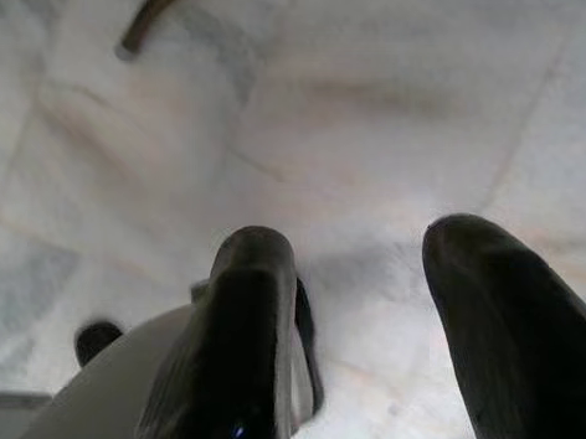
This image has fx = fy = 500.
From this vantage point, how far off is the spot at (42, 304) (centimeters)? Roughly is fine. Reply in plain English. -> Relative to the camera, the spot at (42, 304) sits at a depth of 67cm.
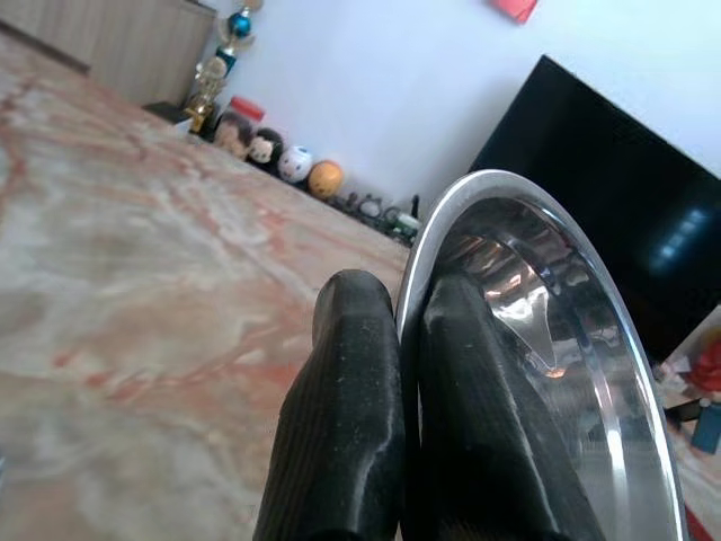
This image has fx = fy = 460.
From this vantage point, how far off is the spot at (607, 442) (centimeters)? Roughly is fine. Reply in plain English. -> Relative to the camera, the spot at (607, 442) sits at a depth of 17cm.
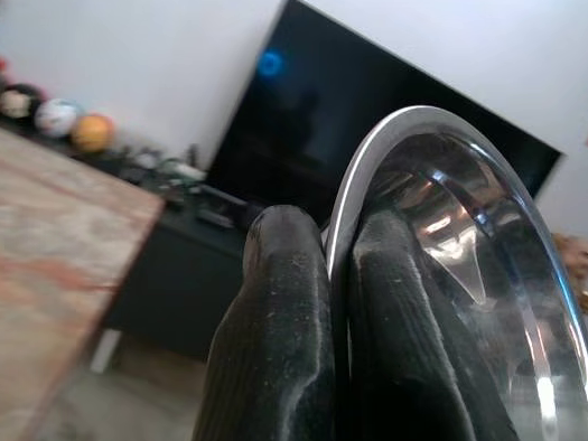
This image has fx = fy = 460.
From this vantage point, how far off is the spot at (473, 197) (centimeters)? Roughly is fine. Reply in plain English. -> Relative to the camera, the spot at (473, 197) sits at a depth of 19cm.
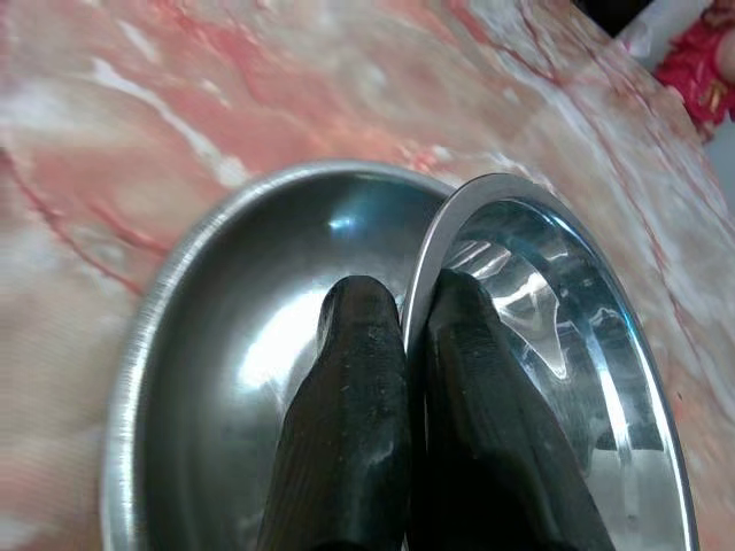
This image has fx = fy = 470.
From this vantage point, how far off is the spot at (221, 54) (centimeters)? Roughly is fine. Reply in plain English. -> Relative to the camera, the spot at (221, 54) sits at a depth of 21cm.
